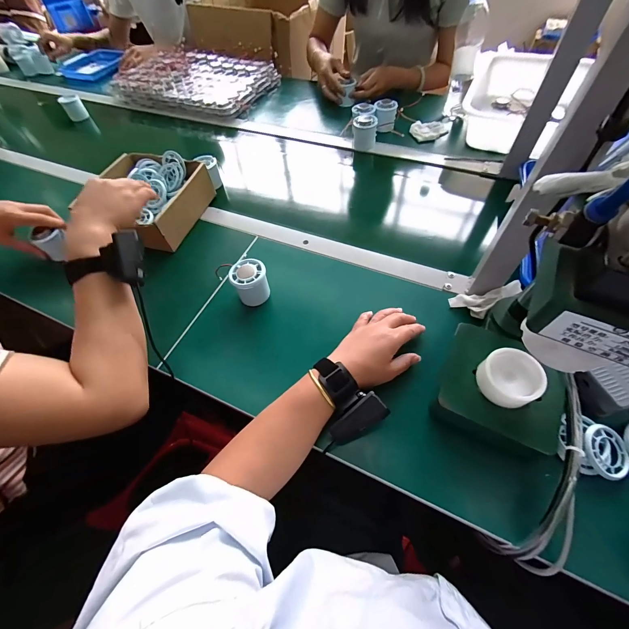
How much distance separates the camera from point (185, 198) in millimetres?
569

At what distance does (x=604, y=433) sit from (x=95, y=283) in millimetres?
638

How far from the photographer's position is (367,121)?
0.695 meters

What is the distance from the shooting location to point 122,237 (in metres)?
0.383

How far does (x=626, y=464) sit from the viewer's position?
0.341 metres

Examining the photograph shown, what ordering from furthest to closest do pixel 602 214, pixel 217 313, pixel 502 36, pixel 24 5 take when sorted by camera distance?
1. pixel 24 5
2. pixel 502 36
3. pixel 217 313
4. pixel 602 214

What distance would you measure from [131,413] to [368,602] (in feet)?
1.044

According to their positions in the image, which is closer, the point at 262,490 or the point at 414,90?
the point at 262,490

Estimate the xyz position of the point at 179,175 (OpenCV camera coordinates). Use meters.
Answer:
(-0.286, -0.294, 0.634)

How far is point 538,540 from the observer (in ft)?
1.013

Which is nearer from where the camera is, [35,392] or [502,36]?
[35,392]

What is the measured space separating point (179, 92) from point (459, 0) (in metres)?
0.787

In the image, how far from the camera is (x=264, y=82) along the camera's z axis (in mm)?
933

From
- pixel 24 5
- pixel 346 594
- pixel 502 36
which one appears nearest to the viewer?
pixel 346 594

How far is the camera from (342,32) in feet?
4.213

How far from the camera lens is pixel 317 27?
0.938 metres

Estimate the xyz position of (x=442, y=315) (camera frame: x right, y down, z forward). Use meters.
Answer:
(0.200, 0.002, 0.469)

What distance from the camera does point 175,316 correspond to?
2.002 ft

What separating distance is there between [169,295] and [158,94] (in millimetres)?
701

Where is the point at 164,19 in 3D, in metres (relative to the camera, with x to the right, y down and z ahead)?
(-0.639, -1.261, 1.282)

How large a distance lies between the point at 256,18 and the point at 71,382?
46.56 inches

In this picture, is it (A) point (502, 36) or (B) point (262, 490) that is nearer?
(B) point (262, 490)

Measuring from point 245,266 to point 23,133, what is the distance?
2574 millimetres
